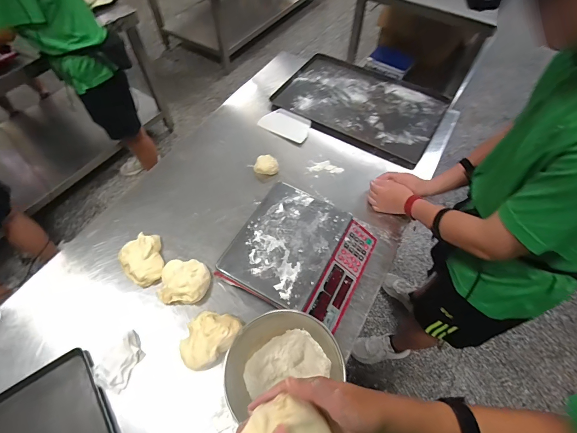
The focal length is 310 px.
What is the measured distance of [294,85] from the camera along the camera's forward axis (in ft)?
3.851

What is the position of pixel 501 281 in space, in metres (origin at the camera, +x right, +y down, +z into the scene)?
(0.485, 0.148, 0.707)

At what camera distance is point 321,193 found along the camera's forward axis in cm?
93.1

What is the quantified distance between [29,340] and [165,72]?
2.158 metres

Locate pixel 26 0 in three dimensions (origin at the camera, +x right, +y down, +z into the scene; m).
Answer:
(-0.841, -0.693, 0.993)

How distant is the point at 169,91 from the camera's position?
227.5 centimetres

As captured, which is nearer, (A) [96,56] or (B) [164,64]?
(A) [96,56]

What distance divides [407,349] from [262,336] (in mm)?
888

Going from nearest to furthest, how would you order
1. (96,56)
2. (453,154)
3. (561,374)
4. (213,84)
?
1. (96,56)
2. (561,374)
3. (453,154)
4. (213,84)

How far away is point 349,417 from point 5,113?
8.571 feet

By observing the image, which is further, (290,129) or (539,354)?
(539,354)

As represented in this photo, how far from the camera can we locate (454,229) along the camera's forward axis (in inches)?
26.78

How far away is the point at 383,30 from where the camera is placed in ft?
6.800

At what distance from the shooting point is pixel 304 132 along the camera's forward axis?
1063 millimetres

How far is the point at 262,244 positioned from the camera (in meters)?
0.740

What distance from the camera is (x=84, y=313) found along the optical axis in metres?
0.752

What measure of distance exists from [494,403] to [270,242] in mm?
1271

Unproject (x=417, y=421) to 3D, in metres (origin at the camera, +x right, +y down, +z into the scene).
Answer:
(0.139, 0.221, 0.334)

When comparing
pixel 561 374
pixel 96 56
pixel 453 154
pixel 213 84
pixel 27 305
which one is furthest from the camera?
pixel 213 84

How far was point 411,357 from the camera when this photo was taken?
1.378 meters

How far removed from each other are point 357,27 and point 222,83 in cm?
106.4

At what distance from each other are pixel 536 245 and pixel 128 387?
844mm

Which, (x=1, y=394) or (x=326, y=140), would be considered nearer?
(x=1, y=394)
